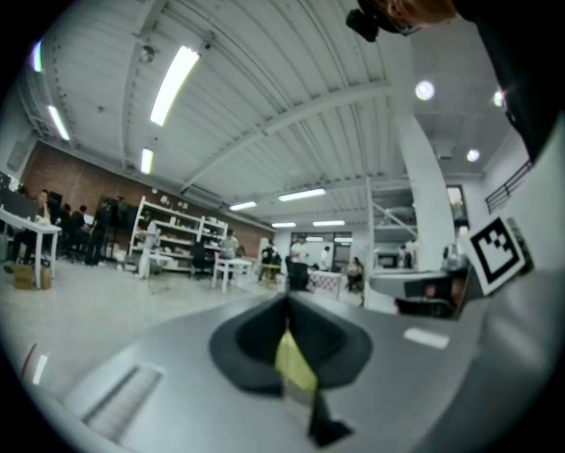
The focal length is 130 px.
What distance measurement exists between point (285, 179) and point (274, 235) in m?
3.57

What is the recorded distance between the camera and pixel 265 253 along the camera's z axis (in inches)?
159.54

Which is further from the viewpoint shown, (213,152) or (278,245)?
(278,245)

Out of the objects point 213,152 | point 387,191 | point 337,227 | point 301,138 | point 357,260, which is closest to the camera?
point 387,191

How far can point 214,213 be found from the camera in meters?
4.65

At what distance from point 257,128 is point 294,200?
2.79 meters

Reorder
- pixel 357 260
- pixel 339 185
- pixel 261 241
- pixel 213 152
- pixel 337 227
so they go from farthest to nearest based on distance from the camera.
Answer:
pixel 261 241
pixel 337 227
pixel 357 260
pixel 339 185
pixel 213 152

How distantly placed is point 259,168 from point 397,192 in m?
2.54

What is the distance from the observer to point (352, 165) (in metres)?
2.25

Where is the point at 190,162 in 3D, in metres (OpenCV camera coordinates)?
(-2.116, -1.464, 2.572)

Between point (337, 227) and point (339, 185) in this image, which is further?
point (337, 227)

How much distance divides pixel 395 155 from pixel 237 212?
17.125ft

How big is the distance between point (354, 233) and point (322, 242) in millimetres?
1345

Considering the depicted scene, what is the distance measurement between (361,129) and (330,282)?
2.71m

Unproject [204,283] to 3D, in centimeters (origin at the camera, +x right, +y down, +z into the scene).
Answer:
(-204.2, 147.9, 308.5)

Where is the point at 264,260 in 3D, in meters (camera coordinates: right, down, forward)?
(-0.563, 1.057, 4.035)

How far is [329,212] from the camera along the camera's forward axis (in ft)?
15.87

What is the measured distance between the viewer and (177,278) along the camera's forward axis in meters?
2.84

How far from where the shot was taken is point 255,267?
226.06 inches

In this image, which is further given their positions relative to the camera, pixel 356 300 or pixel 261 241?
pixel 261 241

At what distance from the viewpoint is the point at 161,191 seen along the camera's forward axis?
10.598 ft

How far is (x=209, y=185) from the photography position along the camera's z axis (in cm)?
367.1

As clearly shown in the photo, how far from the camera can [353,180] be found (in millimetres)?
2603
